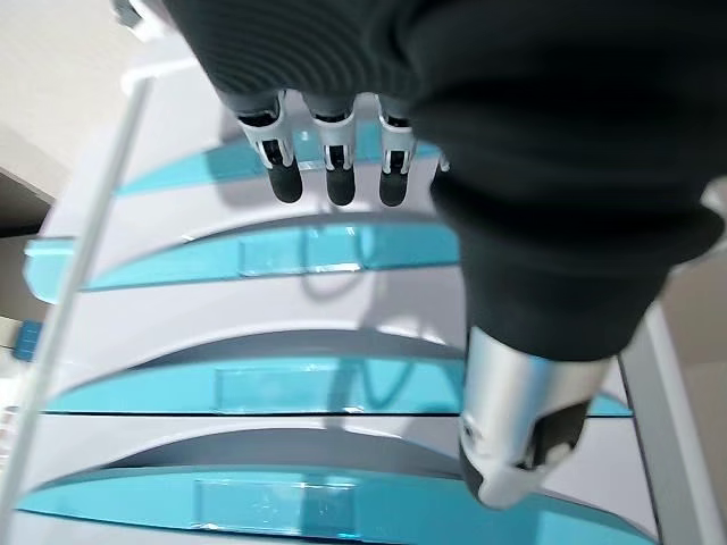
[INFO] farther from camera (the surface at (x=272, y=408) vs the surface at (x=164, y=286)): surface at (x=164, y=286)
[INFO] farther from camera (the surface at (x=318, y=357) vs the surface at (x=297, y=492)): surface at (x=318, y=357)
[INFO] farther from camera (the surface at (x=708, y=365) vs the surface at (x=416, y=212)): surface at (x=416, y=212)
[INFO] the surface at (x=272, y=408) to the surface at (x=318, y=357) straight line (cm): 4.2
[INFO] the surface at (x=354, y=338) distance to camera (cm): 22.6
